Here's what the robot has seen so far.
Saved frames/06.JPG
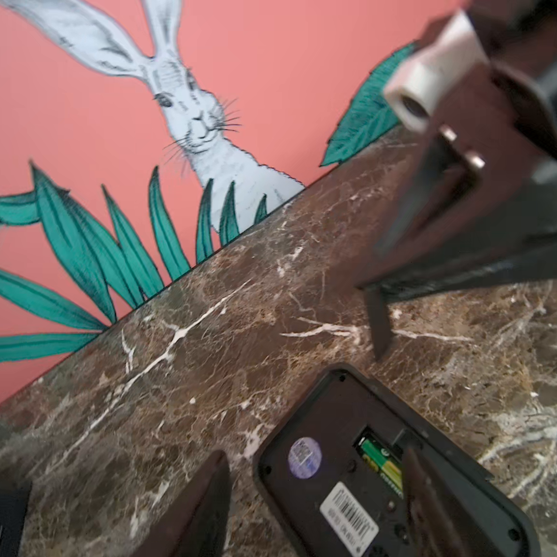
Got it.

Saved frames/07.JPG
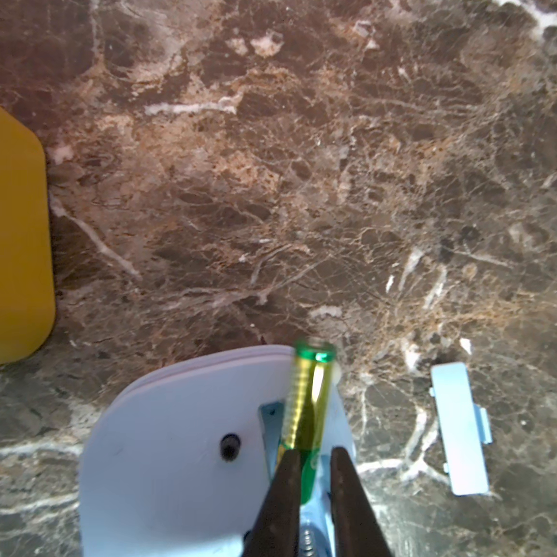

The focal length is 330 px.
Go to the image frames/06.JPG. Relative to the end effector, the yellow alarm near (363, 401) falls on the right.
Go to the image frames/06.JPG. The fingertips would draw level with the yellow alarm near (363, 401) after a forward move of 10cm.
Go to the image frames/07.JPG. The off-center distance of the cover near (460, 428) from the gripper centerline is 7cm to the right.
